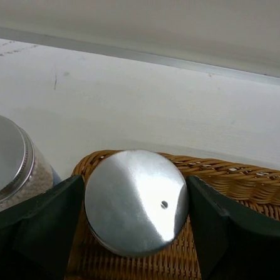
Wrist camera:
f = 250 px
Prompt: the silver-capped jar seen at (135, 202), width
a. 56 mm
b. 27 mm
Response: a

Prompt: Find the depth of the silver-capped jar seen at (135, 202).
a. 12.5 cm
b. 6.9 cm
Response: a

